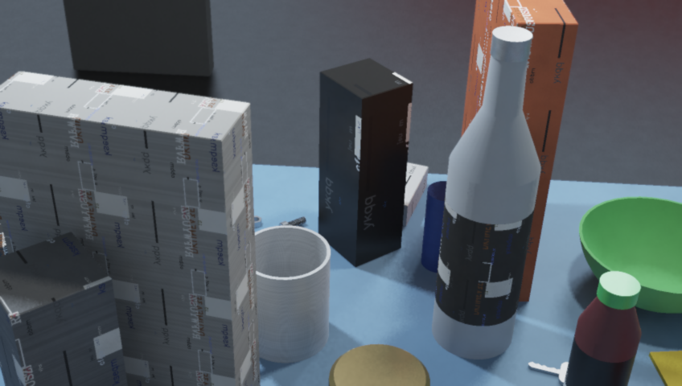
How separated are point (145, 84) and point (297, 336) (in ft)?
8.599

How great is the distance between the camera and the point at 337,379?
733mm

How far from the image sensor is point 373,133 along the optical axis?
33.16 inches

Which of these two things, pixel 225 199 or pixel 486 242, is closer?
pixel 225 199

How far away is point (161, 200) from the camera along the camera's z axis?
2.013 ft

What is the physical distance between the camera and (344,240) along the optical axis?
91.9cm

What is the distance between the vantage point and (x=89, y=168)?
61.4 cm

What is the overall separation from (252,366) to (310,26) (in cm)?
313.8

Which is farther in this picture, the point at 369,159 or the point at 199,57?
the point at 199,57

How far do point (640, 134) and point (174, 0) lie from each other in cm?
169.4

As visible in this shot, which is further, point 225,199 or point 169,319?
point 169,319

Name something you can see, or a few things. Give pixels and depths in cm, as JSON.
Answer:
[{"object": "box", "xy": [363, 158], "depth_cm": 85.0}]

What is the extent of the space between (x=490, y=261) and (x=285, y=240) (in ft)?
0.630

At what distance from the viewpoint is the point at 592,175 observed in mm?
2786

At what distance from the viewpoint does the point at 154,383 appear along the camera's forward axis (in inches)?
28.19

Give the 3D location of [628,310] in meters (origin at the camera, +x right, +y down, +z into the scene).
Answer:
(0.218, 0.089, 0.672)

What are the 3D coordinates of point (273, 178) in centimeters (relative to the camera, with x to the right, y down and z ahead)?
(-8.1, -1.8, 106.2)

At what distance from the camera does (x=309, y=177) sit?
1066 mm
